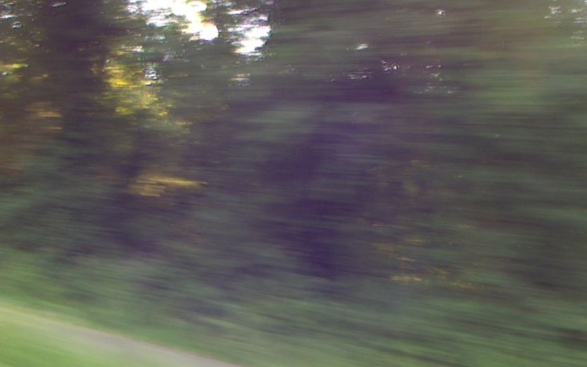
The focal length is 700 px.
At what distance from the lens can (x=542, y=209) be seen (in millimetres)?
8429

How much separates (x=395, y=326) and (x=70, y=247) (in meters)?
7.56

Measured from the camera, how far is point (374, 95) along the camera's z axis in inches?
413

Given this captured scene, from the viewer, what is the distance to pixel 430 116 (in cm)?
926

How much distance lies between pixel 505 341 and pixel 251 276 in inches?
162

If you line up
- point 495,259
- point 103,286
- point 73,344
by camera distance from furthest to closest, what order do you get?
point 103,286
point 495,259
point 73,344

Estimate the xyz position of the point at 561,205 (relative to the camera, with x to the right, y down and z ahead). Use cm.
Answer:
(367, 30, 978)

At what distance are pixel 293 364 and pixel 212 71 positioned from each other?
406 cm

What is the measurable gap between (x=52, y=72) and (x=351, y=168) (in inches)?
324

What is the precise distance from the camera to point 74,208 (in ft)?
48.4

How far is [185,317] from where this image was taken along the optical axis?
11.4 meters

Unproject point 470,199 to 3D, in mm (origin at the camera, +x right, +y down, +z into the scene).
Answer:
(2360, 206, 9467)

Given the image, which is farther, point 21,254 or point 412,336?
point 21,254

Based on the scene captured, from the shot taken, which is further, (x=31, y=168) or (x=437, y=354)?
(x=31, y=168)

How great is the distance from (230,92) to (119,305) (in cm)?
418

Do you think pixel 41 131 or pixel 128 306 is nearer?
pixel 128 306

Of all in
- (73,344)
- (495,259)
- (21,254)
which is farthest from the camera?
(21,254)

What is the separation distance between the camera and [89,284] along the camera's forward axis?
12756mm

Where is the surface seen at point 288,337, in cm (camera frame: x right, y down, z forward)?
(-9, 223, 1032)

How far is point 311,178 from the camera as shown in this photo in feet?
37.8

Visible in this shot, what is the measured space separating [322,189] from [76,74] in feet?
24.5

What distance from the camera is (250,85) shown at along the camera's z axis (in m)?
9.67

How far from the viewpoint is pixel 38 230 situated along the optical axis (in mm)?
14501
